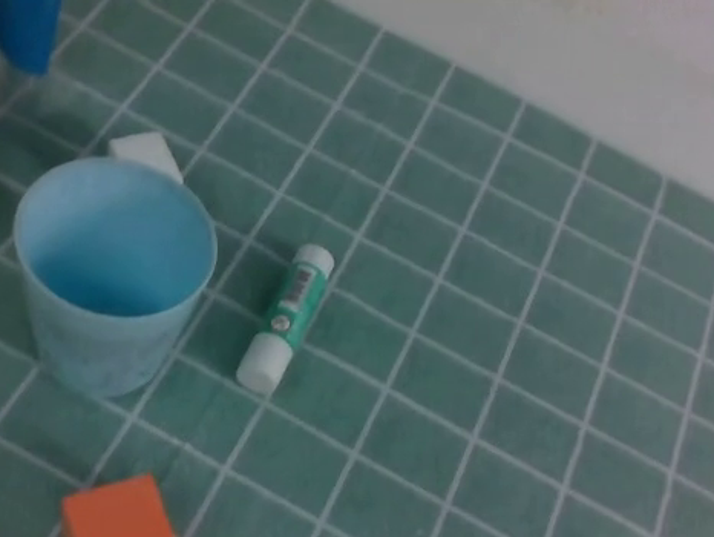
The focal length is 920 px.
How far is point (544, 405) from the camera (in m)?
0.468
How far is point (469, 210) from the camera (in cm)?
52.1
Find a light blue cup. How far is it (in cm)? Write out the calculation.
Pixel: (114, 241)
Endpoints: (99, 158), (142, 384)
Apparent size = √((142 - 99)² + (384 - 158)²) = 230 px
Actual size ≈ 9.7 cm
Distance from the camera = focal length × actual size / apparent size = 920 × 9.7 / 230 = 38.8 cm
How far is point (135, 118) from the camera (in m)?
0.500
